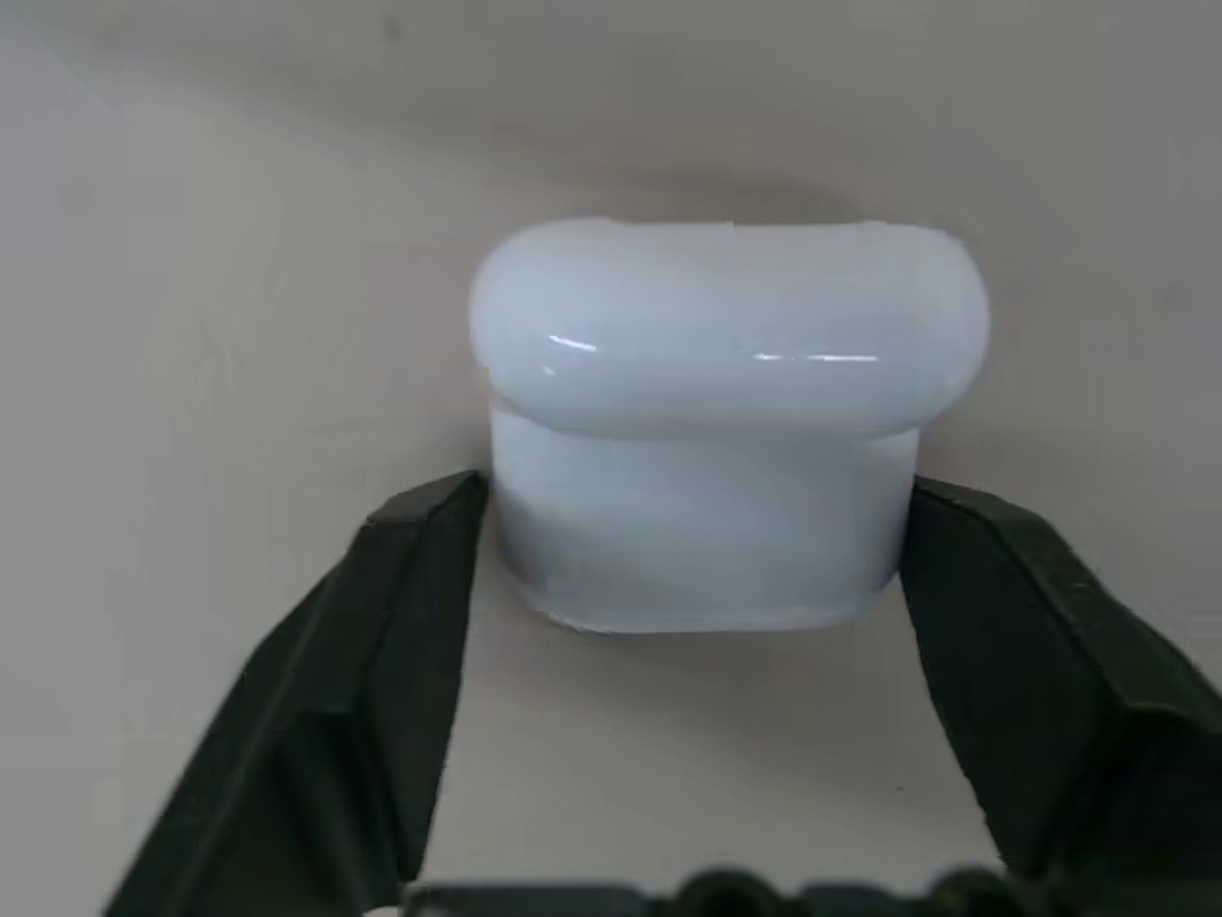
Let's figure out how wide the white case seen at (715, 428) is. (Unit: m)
0.047 meters
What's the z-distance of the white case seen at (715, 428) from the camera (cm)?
7.6 centimeters
